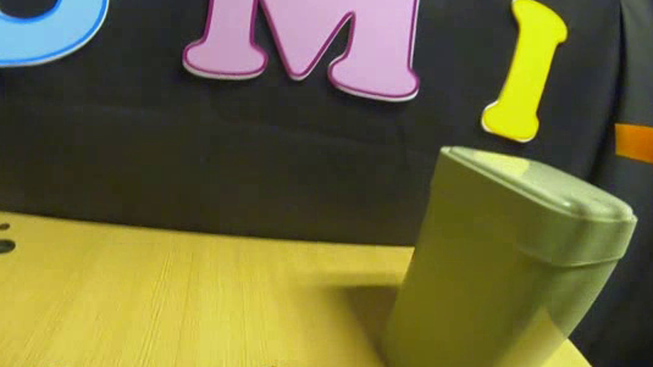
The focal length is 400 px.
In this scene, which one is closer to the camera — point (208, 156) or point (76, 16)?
point (76, 16)

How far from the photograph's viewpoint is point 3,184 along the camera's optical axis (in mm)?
502

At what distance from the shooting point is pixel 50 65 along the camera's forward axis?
0.438 m

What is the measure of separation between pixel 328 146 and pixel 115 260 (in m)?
0.398

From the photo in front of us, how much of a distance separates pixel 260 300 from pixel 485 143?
0.497 meters

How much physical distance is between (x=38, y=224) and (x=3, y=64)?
354mm

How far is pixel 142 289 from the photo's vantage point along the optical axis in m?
0.488

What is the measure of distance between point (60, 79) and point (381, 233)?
24.60 inches

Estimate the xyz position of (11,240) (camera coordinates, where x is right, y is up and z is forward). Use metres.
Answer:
(-0.518, -0.110, 0.490)

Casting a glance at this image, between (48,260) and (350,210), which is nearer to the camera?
(48,260)

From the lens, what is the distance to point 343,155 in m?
0.636

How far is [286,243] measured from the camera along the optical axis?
0.738 metres

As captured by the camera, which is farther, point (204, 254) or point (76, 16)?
point (204, 254)

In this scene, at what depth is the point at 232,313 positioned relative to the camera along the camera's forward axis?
19.51 inches

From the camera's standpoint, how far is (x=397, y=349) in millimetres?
444

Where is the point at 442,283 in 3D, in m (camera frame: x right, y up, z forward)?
(0.127, -0.109, 0.383)

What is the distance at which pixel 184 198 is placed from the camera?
0.615 meters
